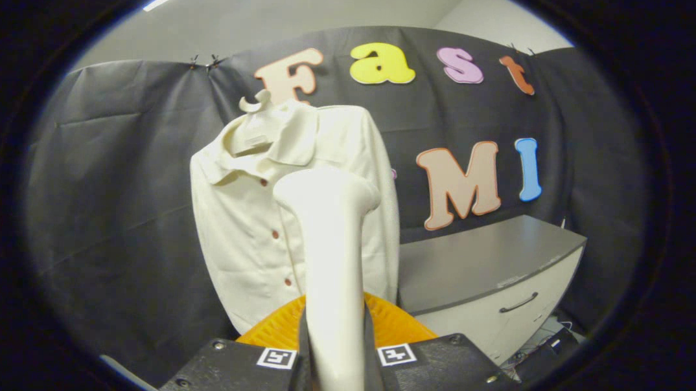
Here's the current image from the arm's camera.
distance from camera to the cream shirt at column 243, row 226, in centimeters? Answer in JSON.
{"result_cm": 34}
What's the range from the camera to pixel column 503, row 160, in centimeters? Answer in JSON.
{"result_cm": 66}
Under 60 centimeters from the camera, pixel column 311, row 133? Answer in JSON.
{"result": true}
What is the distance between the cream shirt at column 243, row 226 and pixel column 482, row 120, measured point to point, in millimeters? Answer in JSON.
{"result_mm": 858}
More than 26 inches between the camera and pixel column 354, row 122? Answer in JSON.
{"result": false}
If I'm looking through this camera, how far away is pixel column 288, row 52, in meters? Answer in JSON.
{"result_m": 0.62}
